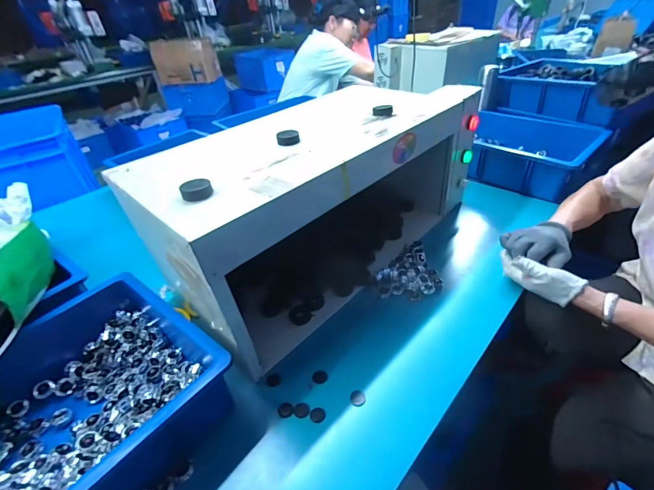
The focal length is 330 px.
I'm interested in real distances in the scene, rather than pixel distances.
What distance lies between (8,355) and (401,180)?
2.283 ft

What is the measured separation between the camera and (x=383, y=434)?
427mm

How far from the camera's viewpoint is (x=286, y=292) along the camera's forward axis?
2.034ft

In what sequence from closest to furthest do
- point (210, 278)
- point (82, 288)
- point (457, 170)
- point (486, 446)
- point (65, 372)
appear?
point (210, 278), point (65, 372), point (82, 288), point (457, 170), point (486, 446)

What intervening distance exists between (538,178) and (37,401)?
1087 mm

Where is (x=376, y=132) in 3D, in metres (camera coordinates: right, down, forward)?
(0.082, -0.185, 0.535)

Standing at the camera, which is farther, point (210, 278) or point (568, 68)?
point (568, 68)

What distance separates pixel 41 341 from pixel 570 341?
861mm

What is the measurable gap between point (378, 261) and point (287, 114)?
1.125ft

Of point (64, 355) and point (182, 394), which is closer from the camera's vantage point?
point (182, 394)

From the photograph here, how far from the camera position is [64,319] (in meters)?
0.504

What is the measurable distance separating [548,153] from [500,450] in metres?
0.894

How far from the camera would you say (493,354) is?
936 mm

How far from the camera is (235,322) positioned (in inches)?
16.99

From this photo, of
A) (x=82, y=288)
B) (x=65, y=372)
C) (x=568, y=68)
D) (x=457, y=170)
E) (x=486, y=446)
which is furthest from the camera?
(x=568, y=68)

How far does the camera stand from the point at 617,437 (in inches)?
21.72

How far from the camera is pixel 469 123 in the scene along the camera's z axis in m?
0.692

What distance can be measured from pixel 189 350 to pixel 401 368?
34.6cm

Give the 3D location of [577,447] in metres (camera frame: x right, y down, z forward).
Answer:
(0.462, 0.373, 0.581)

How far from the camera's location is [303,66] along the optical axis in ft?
5.281

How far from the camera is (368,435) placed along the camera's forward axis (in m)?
0.430

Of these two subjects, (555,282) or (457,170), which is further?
(457,170)

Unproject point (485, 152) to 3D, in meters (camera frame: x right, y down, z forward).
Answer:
(0.434, -0.252, 0.876)
